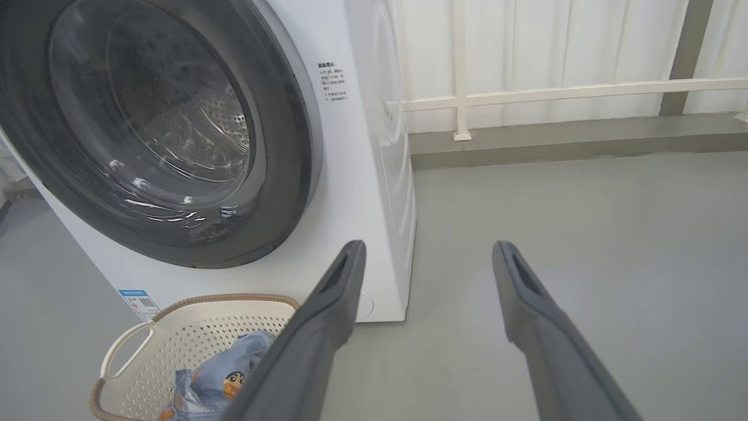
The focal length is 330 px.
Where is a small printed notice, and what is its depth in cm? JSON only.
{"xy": [332, 82], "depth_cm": 39.1}
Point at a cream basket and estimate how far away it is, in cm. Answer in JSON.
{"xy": [196, 328], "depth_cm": 58.8}
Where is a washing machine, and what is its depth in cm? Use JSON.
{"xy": [201, 120], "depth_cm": 48.1}
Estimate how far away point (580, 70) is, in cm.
116.4
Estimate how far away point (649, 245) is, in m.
0.749
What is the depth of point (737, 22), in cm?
99.6
